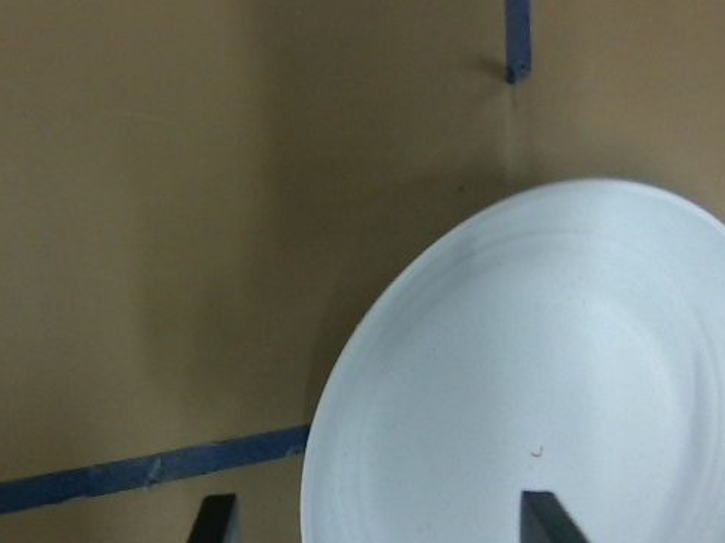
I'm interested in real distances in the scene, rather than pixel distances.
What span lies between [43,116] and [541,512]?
0.164 meters

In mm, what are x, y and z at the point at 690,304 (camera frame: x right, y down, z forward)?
(124, 13, 270)

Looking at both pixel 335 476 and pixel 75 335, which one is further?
pixel 335 476

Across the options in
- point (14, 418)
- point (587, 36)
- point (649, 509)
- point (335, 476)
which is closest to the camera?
point (14, 418)

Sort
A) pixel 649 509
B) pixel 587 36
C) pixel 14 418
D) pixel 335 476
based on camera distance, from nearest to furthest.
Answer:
pixel 14 418 < pixel 335 476 < pixel 587 36 < pixel 649 509

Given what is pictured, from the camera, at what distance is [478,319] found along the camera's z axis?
0.807 ft

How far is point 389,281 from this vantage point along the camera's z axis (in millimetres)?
236

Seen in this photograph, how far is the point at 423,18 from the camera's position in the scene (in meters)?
0.228

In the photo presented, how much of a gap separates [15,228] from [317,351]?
100 millimetres

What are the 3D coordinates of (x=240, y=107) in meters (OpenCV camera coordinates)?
(-0.037, -0.050, 0.211)

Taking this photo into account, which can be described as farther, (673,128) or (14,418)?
(673,128)

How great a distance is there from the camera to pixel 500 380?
0.255 m

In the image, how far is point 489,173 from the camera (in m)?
0.244

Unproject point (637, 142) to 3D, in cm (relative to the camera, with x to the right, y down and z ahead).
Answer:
(10.2, -4.8, 26.4)

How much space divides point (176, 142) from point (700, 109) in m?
0.198

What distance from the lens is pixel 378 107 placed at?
22.6cm

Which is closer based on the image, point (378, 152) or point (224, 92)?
point (224, 92)

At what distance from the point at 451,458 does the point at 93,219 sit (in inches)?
5.85

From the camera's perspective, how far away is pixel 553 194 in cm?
23.4

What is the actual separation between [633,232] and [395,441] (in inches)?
4.43

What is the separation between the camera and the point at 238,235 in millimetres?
216

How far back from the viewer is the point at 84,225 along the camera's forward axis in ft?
0.653

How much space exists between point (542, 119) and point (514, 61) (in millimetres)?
23
